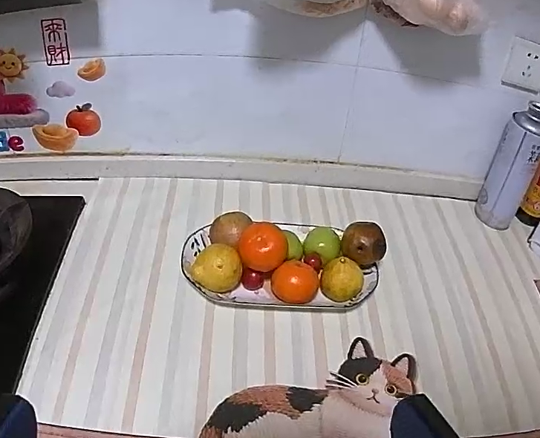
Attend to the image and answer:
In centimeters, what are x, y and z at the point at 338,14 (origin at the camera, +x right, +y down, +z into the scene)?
(10.8, -30.7, 63.2)

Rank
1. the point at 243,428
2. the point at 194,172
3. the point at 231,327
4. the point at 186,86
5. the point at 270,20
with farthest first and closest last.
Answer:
the point at 194,172 → the point at 186,86 → the point at 270,20 → the point at 231,327 → the point at 243,428

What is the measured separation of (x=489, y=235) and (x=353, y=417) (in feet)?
1.542

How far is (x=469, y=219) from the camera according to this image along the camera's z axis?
80.7cm

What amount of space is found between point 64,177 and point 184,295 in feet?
1.180

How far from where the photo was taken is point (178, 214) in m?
0.730

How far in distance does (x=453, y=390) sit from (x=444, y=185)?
1.401 ft

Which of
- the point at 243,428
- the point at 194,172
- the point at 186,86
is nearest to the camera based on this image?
the point at 243,428

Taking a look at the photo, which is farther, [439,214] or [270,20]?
[439,214]

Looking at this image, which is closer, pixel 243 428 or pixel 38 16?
pixel 243 428

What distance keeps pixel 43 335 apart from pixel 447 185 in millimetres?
741

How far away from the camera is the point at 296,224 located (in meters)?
0.736

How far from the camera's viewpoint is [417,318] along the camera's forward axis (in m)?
0.616

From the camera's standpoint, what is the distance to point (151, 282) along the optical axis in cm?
61.5

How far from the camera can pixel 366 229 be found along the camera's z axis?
0.618 meters

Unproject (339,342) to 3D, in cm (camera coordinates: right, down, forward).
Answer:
(9.2, 15.8, 57.2)

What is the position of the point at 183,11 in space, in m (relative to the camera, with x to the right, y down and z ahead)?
(-0.119, -0.309, 0.616)

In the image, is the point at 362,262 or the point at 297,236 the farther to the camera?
the point at 297,236

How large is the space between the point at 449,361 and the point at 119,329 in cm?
44.4

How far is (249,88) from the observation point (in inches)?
27.95

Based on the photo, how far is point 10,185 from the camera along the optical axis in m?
0.751

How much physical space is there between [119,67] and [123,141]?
0.468 ft

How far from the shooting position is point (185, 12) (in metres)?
0.618
